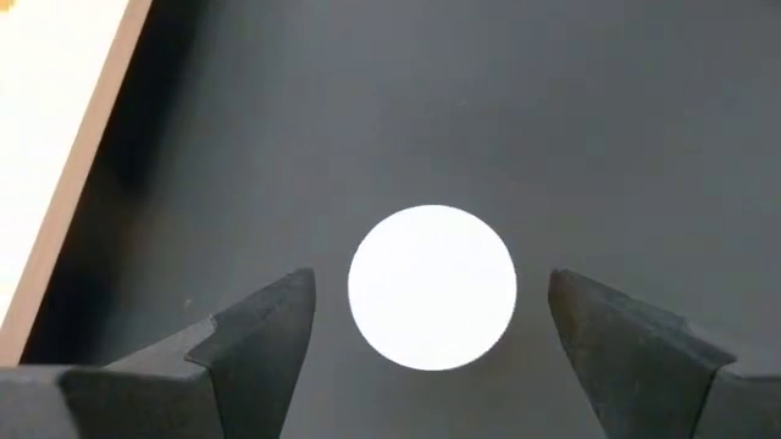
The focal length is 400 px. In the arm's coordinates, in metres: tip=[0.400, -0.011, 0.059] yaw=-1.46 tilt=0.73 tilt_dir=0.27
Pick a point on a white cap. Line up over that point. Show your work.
White cap: at (431, 287)
Where the gripper would land: (430, 292)
Gap right in the picture: about 0.000 m
Gap up in the picture: about 0.001 m
Picture right, in the arm's axes = (cos(yaw), sin(yaw)) = (cos(-1.46), sin(-1.46)) = (0.111, -0.994)
Picture up, in the arm's axes = (-sin(yaw), cos(yaw)) = (0.994, 0.111)
Move = gap right * picture right + gap up * picture up = 0.000 * (0.111, -0.994) + 0.001 * (0.994, 0.111) = (0.001, 0.000) m
New position = tip + move = (0.400, -0.011) + (0.001, 0.000) = (0.401, -0.011) m
Length of the move = sqrt(0.001^2 + 0.000^2) = 0.001 m
Already lined up (within 0.02 m)? 0.001 < 0.02, so yes
